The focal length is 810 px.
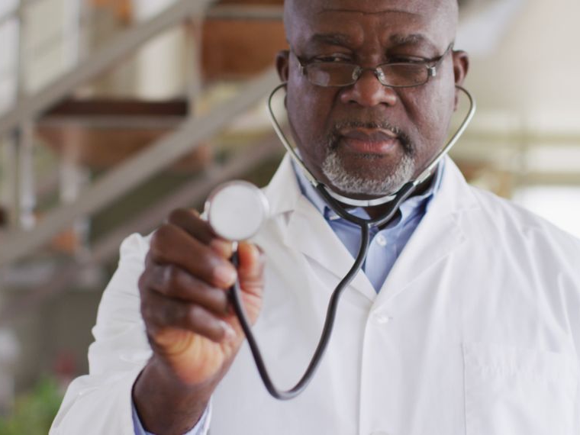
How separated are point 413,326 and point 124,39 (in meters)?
1.20

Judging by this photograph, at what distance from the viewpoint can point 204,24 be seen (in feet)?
7.60

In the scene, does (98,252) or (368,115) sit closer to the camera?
(368,115)

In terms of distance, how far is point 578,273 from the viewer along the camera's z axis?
1.08 metres

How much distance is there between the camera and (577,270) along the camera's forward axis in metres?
1.09

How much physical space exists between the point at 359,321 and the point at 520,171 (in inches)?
195

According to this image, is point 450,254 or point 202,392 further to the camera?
point 450,254

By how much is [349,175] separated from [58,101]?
45.8 inches

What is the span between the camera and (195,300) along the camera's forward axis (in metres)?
0.59

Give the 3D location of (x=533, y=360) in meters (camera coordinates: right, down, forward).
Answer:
(0.31, 0.18, 1.00)

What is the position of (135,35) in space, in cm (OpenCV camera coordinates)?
(-36, -43, 191)

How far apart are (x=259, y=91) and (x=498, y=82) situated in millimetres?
2819

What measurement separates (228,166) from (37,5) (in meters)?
1.28

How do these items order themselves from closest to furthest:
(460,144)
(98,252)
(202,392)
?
(202,392), (98,252), (460,144)

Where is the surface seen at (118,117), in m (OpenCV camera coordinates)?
(-0.40, -0.23, 1.90)

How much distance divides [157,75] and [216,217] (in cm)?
291

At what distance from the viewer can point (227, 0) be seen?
212 cm

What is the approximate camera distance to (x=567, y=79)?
4396 millimetres

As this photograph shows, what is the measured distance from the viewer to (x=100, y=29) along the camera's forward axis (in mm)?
3006

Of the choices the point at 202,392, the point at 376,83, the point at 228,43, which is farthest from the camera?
the point at 228,43

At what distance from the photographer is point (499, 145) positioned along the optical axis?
659 centimetres

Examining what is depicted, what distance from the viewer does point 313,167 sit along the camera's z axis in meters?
1.03

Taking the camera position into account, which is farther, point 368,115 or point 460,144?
point 460,144
